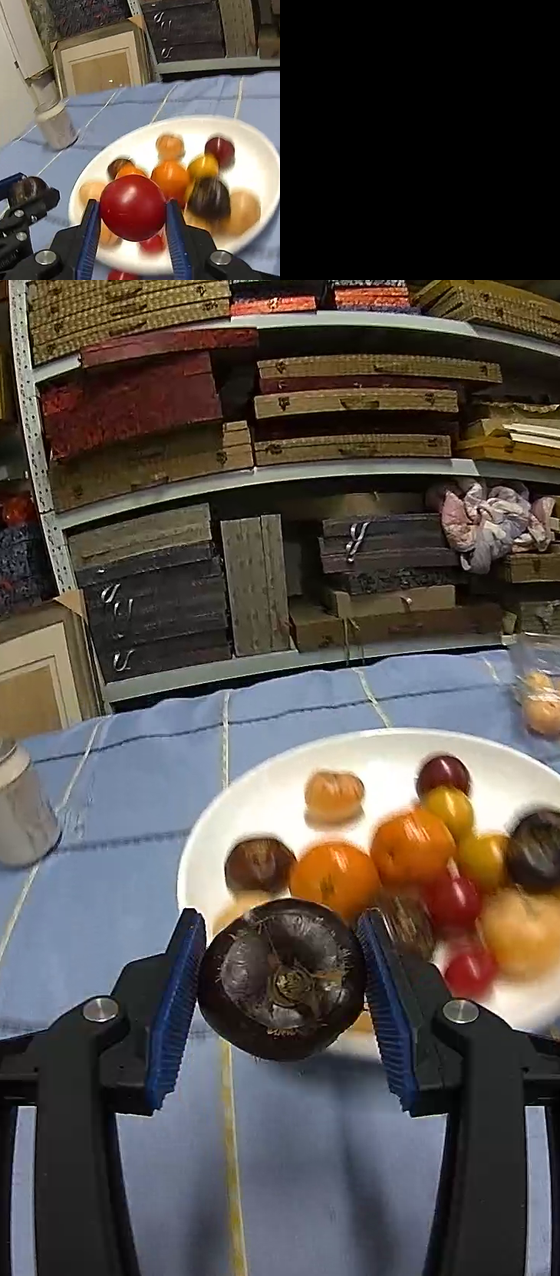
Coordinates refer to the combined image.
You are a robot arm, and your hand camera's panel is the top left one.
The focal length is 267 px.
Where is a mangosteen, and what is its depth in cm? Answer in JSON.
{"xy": [25, 189], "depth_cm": 21.7}
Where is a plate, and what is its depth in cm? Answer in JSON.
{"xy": [262, 143], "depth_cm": 30.8}
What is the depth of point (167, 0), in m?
1.21
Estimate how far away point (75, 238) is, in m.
0.09
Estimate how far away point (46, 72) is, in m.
1.63
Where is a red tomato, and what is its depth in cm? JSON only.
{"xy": [133, 206], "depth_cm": 11.4}
